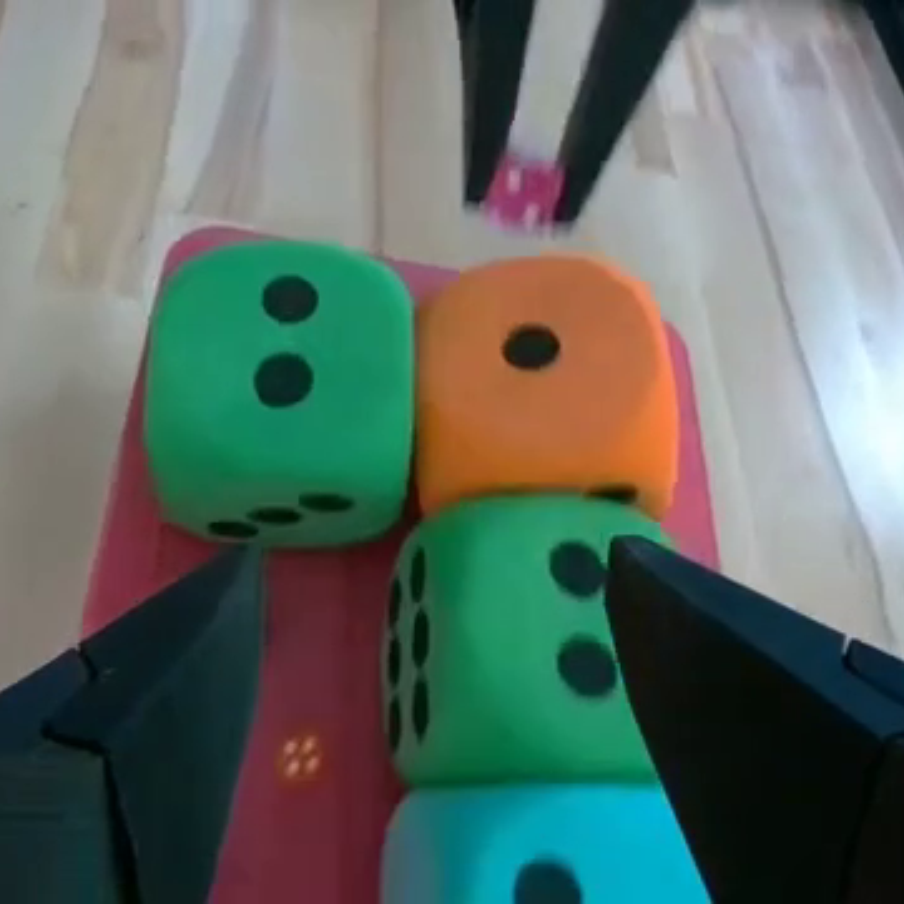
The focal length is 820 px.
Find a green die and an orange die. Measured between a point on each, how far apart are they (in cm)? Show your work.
Green die: pixel (282, 325), depth ≈ 24.1 cm
Orange die: pixel (548, 415), depth ≈ 23.9 cm
Gap in the image plane ≈ 8.2 cm
Depth gap = 24.1 − 23.9 = 0.2 cm
Total distance = √(gap in the image plane² + depth gap²) = √(8.2² + 0.2²) = 8.2 cm
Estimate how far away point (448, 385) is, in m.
0.246
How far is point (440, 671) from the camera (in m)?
0.218
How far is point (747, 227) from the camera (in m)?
0.434
